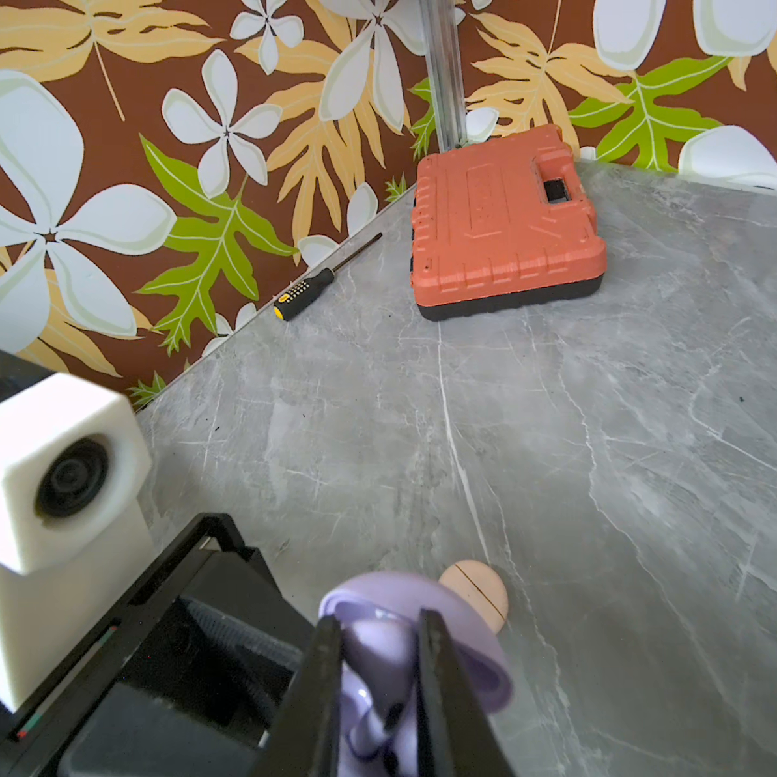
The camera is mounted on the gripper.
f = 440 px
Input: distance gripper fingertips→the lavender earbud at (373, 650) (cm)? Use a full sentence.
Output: Right now, the lavender earbud at (373, 650) is 0.6 cm from the gripper tips.
